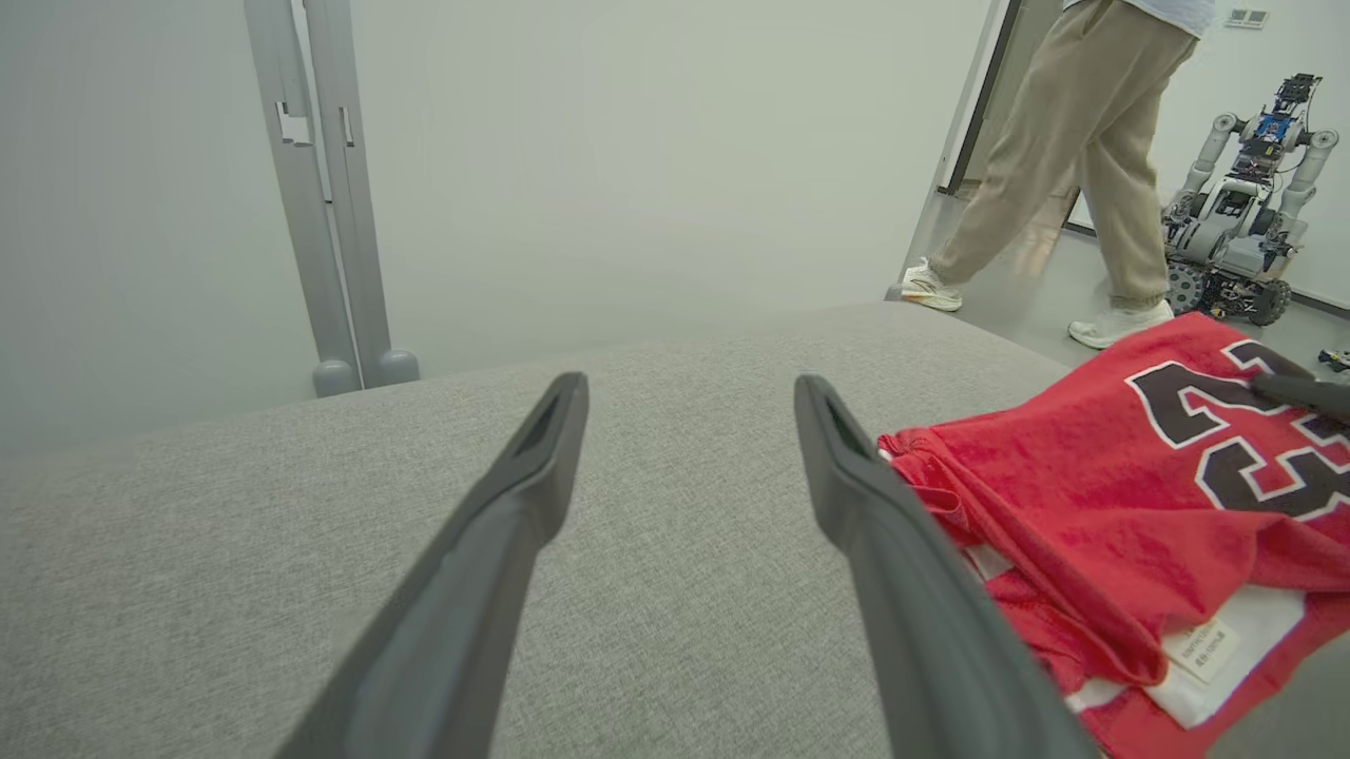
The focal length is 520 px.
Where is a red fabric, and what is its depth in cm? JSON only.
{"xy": [1061, 481], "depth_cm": 24.7}
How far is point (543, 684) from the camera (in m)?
0.176
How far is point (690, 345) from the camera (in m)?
0.450
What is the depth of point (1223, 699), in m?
0.188
